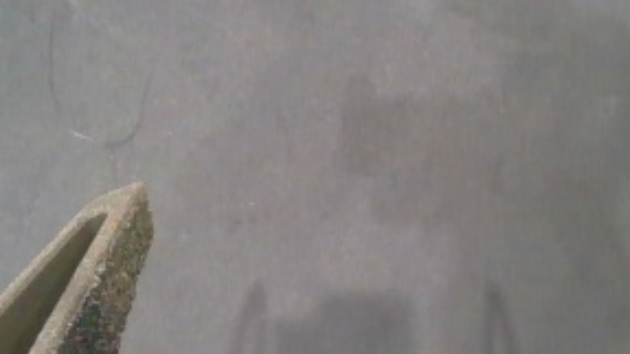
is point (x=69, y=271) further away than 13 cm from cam no
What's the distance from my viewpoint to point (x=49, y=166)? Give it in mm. 335 mm
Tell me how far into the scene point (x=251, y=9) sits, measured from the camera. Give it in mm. 341 mm
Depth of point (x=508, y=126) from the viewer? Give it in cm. 32.6 cm
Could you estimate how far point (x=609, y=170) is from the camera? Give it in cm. 32.1 cm
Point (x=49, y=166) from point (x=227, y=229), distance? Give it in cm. 8.7 cm
